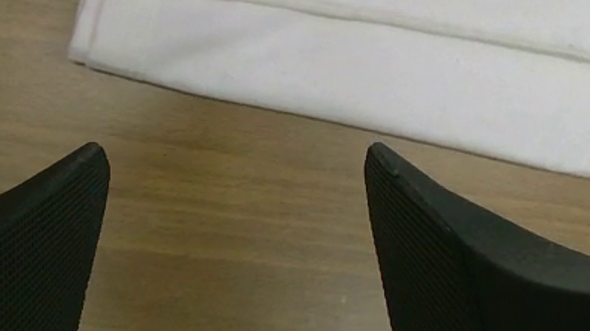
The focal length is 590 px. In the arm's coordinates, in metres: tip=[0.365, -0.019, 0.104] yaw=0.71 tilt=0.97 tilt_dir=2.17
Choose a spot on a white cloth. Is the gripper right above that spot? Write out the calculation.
White cloth: at (303, 26)
Spot straight below the gripper: (207, 149)
Error right in the image ≈ 0.037 m
Error up in the image ≈ 0.050 m
Image right, in the arm's axes = (cos(yaw), sin(yaw)) = (cos(0.71), sin(0.71)) = (0.758, 0.652)
Image up, in the arm's axes = (-sin(yaw), cos(yaw)) = (-0.652, 0.758)
Move = error right × image right + error up × image up = 0.037 × (0.758, 0.652) + 0.050 × (-0.652, 0.758) = (-0.005, 0.062) m
Target = tip + move = (0.365, -0.019) + (-0.005, 0.062) = (0.360, 0.043) m
Distance to move = √((-0.005)² + 0.062²) = 0.062 m
Lined up (within 0.02 m)? 0.062 ≥ 0.02, so no
